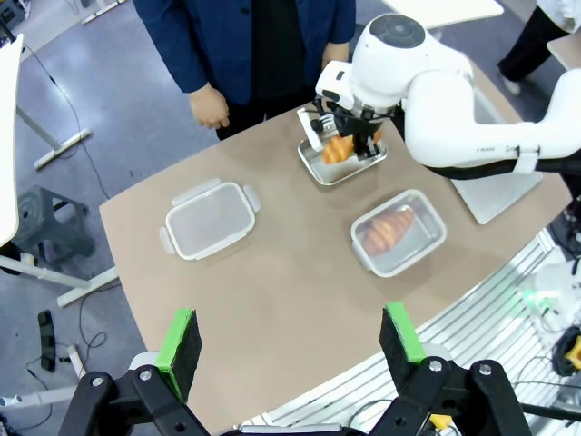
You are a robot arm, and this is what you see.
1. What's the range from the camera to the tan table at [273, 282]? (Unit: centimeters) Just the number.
67.6
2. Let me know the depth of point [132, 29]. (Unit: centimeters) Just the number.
216.9
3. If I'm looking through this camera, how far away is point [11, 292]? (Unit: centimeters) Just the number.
153.1
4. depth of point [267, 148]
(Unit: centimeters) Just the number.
77.4
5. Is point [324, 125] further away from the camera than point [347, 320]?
No
